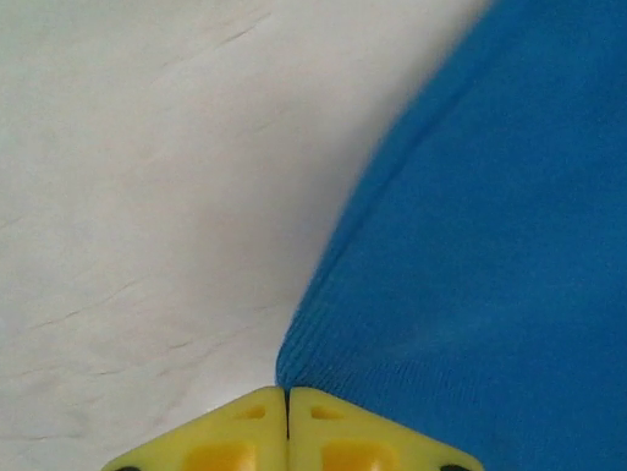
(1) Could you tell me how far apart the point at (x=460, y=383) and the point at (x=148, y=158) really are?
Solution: 12.4 centimeters.
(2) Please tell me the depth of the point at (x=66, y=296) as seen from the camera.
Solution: 15.2 centimeters.
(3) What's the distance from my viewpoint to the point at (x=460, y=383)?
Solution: 16.1 centimeters.
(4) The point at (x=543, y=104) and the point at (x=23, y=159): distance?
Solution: 16.0 centimeters.
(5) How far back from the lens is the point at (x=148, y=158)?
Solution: 14.6 centimeters.
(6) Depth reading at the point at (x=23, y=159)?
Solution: 14.2 centimeters.
